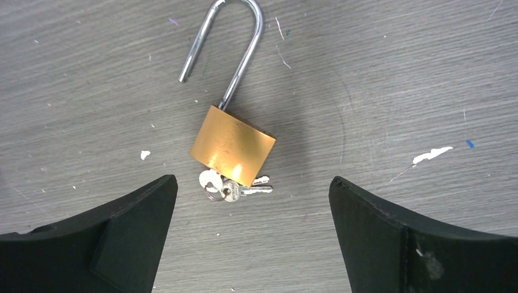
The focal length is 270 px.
Suppose the image is rotated 180 degrees. Which of the shackle or the key at pixel [209, 176] would end up nearer the bottom edge?
=> the shackle
Scanning the photo from top to bottom, do you reach the brass padlock after the shackle?
=> yes
